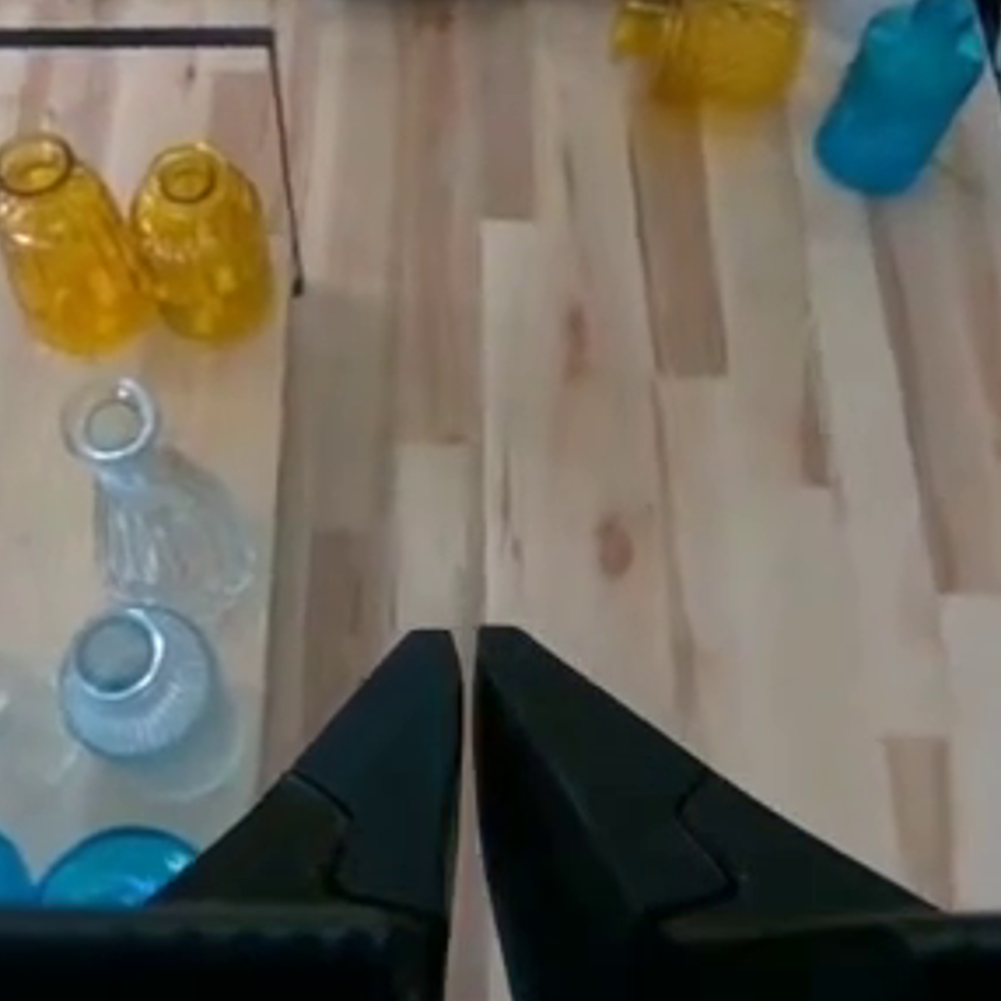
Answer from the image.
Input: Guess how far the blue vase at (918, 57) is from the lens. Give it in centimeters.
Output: 58.5
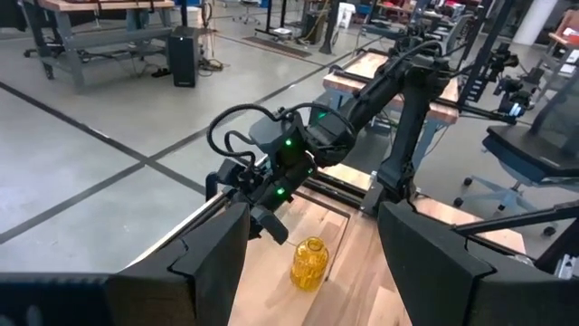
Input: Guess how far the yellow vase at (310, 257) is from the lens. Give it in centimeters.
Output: 50.1
